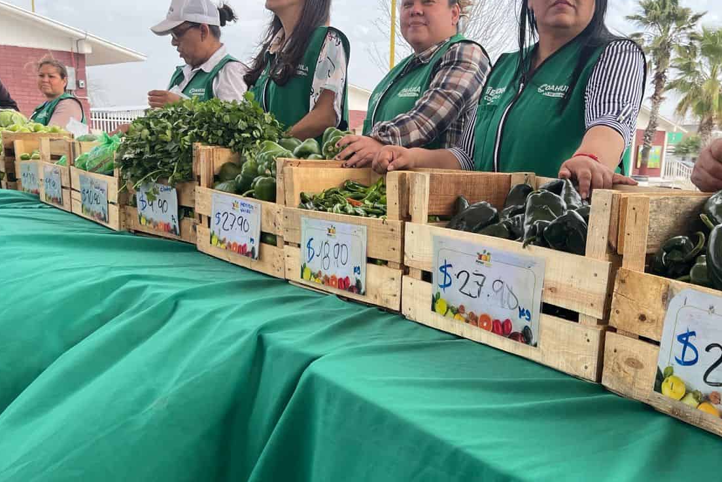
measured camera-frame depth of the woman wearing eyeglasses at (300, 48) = 3.586 meters.
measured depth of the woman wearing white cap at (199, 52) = 3.944 meters.
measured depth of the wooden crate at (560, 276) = 1.731 meters.
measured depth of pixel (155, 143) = 2.812 meters.
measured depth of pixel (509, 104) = 2.888 meters.
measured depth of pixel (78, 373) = 2.045 meters.
